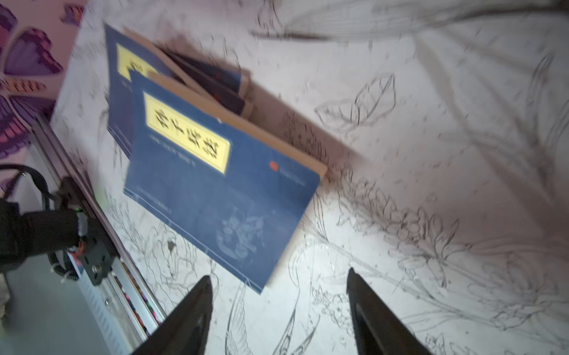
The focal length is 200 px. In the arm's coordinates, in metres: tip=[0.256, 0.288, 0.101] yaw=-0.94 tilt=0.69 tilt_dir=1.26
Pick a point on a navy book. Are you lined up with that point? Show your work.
Navy book: at (216, 176)
Going straight down, the gripper lands at: (322, 240)
Offset right in the picture ≈ -0.085 m
Offset up in the picture ≈ 0.053 m
Picture right, in the arm's axes = (cos(yaw), sin(yaw)) = (cos(-0.94), sin(-0.94)) = (0.590, -0.808)
Picture up, in the arm's axes = (-sin(yaw), cos(yaw)) = (0.808, 0.590)
Move = offset right × picture right + offset up × picture up = -0.085 × (0.590, -0.808) + 0.053 × (0.808, 0.590) = (-0.007, 0.100) m
New position = tip + move = (0.256, 0.288) + (-0.007, 0.100) = (0.249, 0.388) m
Length of the move = √((-0.007)² + 0.100²) = 0.100 m
Lined up (within 0.02 m)? 0.100 ≥ 0.02, so no
